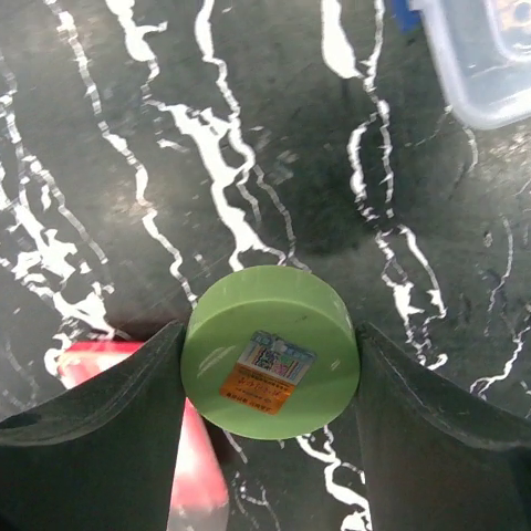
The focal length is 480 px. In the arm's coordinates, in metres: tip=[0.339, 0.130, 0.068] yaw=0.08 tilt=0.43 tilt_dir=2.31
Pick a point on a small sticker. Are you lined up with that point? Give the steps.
Small sticker: pixel (274, 362)
Where the gripper would land: (271, 331)
Error right in the image ≈ 0.006 m
Error up in the image ≈ 0.006 m (as if seen from straight overhead; perspective puts the point's pixel below the landing spot)
Image right, in the arm's axes = (cos(yaw), sin(yaw)) = (cos(0.08), sin(0.08)) = (0.997, 0.080)
Image up, in the arm's axes = (-sin(yaw), cos(yaw)) = (-0.080, 0.997)
Move = error right · image right + error up · image up = 0.006 · (0.997, 0.080) + 0.006 · (-0.080, 0.997) = (0.006, 0.006) m
Target = tip + move = (0.339, 0.130) + (0.006, 0.006) = (0.345, 0.136) m
Length of the move = √(0.006² + 0.006²) = 0.008 m
Lined up (within 0.02 m)? 0.008 < 0.02, so yes
